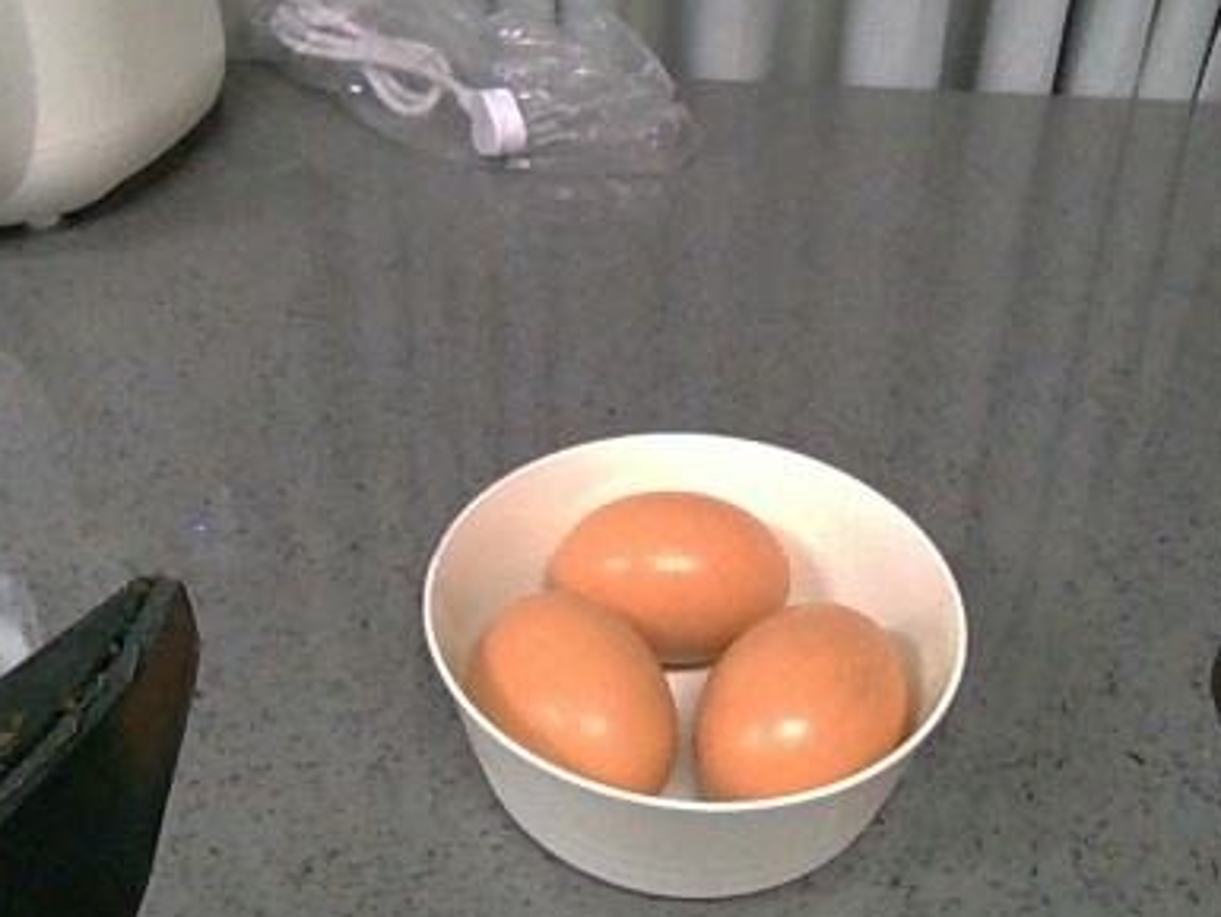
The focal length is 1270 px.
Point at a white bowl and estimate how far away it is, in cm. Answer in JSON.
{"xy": [857, 550], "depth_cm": 31.0}
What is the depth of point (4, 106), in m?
0.476
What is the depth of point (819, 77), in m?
0.747
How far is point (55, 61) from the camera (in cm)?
48.6
